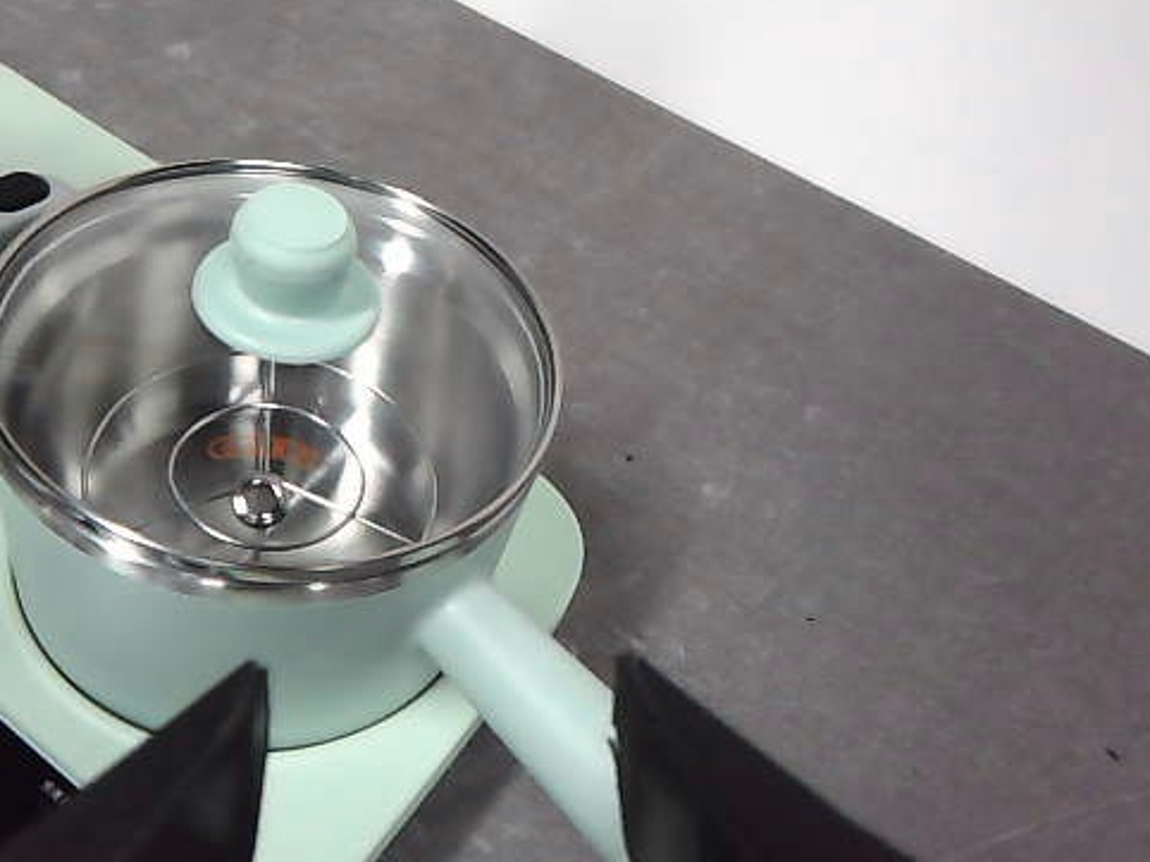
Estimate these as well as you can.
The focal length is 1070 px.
To grasp the lid knob at (285, 292), the gripper must open about 43 mm.
The z-distance from the camera to the lid knob at (285, 292) is 267 mm.
